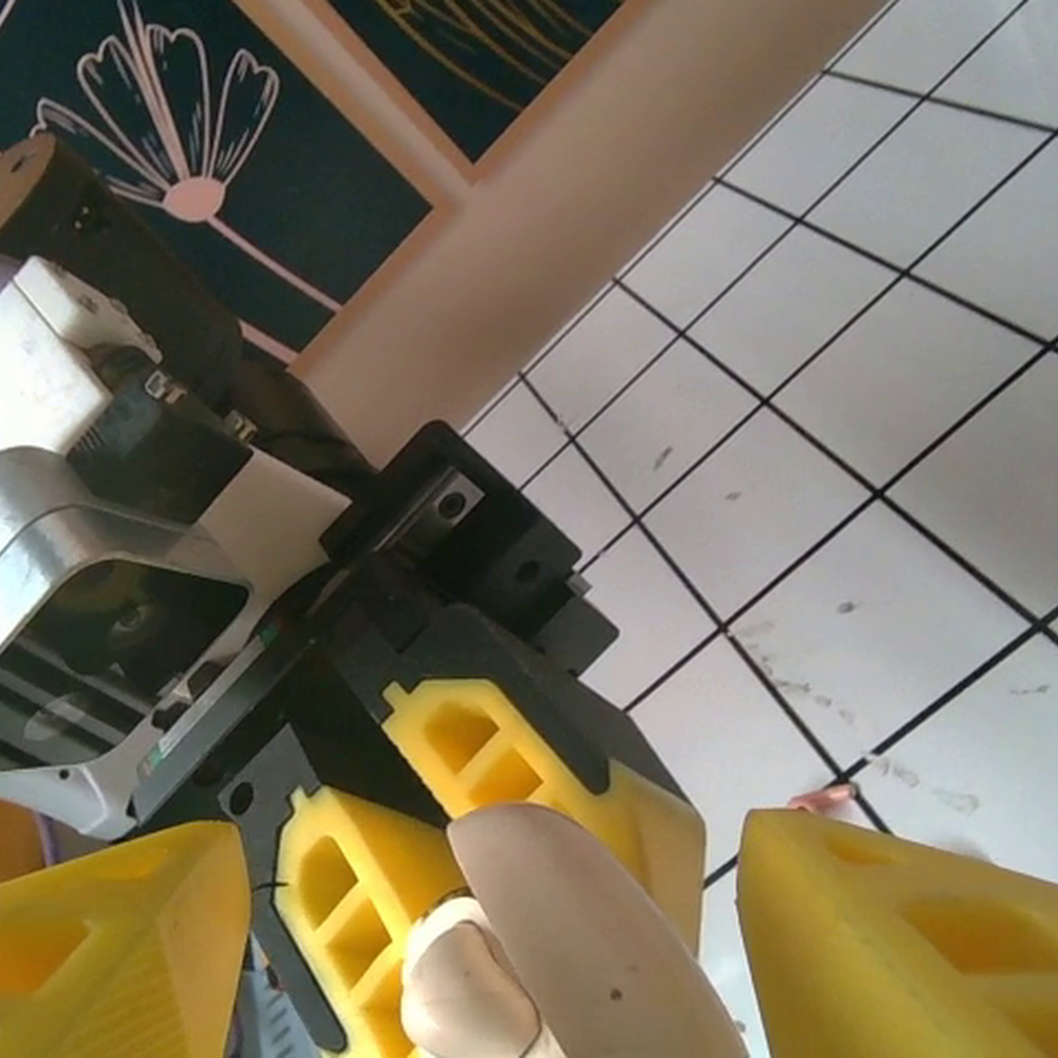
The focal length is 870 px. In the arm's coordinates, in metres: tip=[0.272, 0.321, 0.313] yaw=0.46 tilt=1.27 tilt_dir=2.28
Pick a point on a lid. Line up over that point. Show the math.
Lid: at (611, 937)
Going straight down, the gripper lands at: (554, 891)
Error right in the picture ≈ 0.006 m
Error up in the picture ≈ -0.005 m
Picture right, in the arm's axes = (cos(yaw), sin(yaw)) = (cos(0.46), sin(0.46)) = (0.896, 0.444)
Picture up, in the arm's axes = (-sin(yaw), cos(yaw)) = (-0.444, 0.896)
Move = error right × picture right + error up × picture up = 0.006 × (0.896, 0.444) + (-0.005) × (-0.444, 0.896) = (0.008, -0.002) m
New position = tip + move = (0.272, 0.321) + (0.008, -0.002) = (0.280, 0.319) m
Length of the move = √(0.008² + (-0.002)²) = 0.008 m
Lined up to begin with (within 0.02 m)? 0.008 < 0.02, so yes
